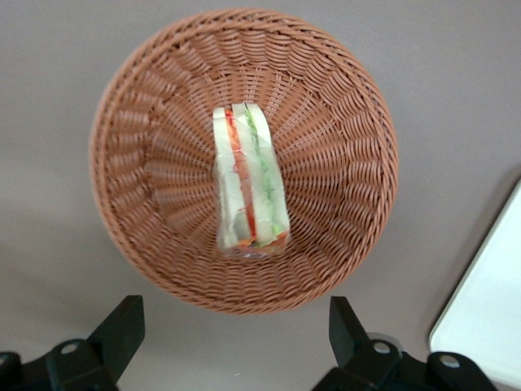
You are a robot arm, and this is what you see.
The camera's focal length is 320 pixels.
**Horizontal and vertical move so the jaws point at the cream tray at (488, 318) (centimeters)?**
29.0 centimetres right, then 12.8 centimetres down.

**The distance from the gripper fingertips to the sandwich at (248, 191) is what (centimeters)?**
Approximately 10.4 centimetres.

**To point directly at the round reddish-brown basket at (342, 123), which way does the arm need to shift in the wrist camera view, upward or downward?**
Up.

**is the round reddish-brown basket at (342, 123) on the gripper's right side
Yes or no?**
Yes.

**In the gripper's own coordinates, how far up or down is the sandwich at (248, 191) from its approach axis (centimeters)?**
4.4 centimetres up.

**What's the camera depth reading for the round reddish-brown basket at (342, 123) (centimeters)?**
Approximately 32.0 centimetres.

